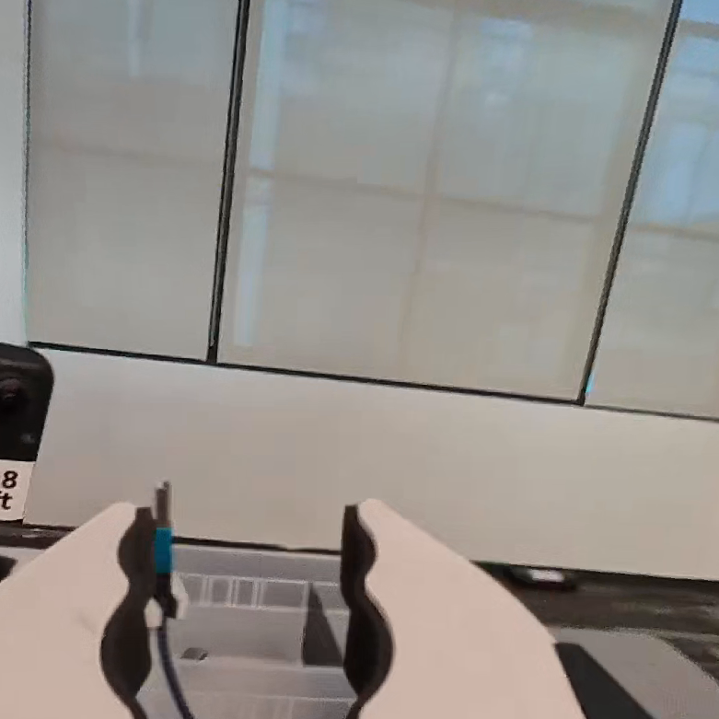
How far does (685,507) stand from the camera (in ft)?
11.14

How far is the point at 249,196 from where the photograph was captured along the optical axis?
297.1 cm

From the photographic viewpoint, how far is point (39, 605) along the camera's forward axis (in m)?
0.09

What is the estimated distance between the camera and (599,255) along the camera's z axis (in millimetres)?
3296

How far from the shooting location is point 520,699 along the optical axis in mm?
81

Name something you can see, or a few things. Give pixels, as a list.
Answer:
- clear plastic bin (262, 635)
- plug (162, 529)

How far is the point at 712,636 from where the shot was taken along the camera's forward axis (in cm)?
290.1
